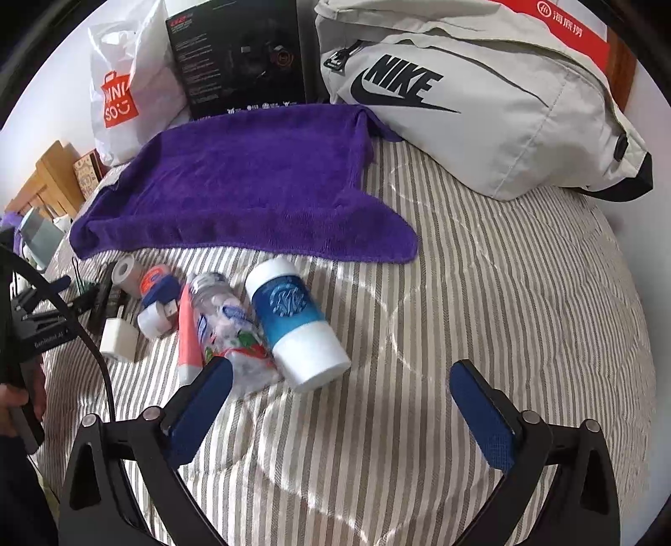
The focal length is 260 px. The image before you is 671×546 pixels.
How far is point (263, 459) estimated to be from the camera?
0.12 metres

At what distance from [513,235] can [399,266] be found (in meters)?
0.12

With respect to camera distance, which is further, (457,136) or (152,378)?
(457,136)

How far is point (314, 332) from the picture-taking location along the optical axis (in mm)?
127

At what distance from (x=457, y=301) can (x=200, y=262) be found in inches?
7.96

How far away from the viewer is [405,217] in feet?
0.68

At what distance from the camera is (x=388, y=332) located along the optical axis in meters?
0.16

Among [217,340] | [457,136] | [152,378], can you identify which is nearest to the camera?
[217,340]

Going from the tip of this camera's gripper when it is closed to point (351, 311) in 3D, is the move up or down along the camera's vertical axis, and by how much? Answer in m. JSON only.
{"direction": "up", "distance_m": 0.020}

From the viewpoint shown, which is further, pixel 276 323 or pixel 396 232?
pixel 396 232

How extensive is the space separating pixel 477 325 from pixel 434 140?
18.1 cm

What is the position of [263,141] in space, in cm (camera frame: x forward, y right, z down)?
(27.7, -9.7, -18.1)

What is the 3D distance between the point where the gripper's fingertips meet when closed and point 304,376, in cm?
2.3

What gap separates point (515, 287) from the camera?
0.562ft

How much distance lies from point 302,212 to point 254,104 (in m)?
0.30

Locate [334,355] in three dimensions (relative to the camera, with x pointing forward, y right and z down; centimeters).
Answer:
(12.3, -0.3, 3.4)

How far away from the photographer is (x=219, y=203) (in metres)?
0.22

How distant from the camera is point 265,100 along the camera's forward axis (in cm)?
31.1

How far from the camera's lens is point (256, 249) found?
19.4 cm

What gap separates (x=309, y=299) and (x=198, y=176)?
0.754ft

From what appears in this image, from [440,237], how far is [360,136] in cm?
12.4

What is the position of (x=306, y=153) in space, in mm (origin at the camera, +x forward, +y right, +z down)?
(256, -38, -146)

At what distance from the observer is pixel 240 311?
0.14 metres

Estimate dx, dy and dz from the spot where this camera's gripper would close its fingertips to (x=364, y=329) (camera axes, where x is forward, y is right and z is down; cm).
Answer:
(3.1, 1.4, -0.9)

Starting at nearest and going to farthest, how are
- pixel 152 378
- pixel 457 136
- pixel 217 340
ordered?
pixel 217 340
pixel 152 378
pixel 457 136

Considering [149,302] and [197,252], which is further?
[197,252]

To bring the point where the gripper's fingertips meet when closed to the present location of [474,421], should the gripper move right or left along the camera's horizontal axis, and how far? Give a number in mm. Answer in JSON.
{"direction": "right", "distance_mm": 49}
